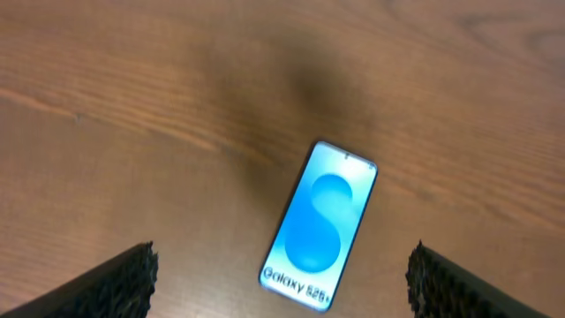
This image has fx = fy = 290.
How far apart are the jaw tips and the phone @ column 303, row 268 in meters? Tell me briefly.
=> About 0.194 meters from the phone @ column 303, row 268.
